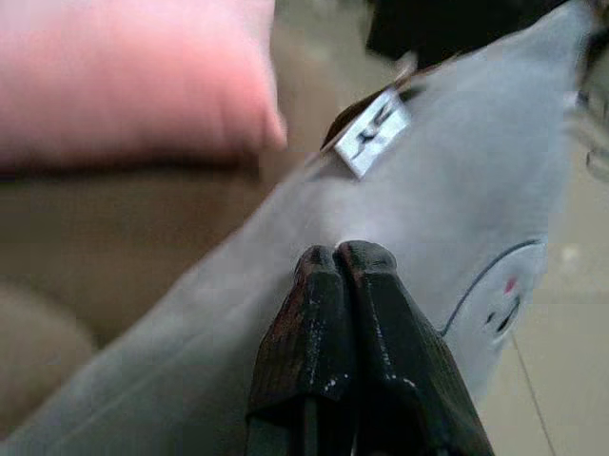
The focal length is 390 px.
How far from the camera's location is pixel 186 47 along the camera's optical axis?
0.337m

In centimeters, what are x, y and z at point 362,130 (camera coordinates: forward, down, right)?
(12.5, -3.2, 1.7)

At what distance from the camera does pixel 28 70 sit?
32.8 centimetres

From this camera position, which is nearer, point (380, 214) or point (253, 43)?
point (380, 214)

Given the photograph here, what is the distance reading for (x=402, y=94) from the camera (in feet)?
0.437

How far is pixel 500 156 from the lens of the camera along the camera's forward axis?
5.48 inches

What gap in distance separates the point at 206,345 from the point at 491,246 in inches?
4.07

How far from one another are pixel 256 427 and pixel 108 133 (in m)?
0.359

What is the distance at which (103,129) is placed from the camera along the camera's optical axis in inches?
13.75

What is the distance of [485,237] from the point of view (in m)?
0.140

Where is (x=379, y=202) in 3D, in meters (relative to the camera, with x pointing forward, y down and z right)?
(0.126, -0.009, 0.023)

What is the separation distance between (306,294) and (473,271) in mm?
90

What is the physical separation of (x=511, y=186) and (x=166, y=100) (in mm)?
294

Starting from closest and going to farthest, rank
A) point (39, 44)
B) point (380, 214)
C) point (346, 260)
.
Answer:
point (346, 260) → point (380, 214) → point (39, 44)

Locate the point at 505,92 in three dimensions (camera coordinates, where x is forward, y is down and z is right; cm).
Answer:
(13.8, -4.9, 7.0)

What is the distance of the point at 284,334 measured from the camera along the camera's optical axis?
66 mm

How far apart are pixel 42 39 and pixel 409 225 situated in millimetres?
364

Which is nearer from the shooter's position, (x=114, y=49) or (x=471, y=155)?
(x=471, y=155)

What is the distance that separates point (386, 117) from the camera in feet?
0.425

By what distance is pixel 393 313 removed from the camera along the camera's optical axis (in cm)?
6.8

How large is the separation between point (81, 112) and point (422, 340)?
1.216 feet

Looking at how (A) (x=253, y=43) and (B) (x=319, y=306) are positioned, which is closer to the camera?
(B) (x=319, y=306)

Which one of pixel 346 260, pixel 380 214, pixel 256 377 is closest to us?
pixel 256 377
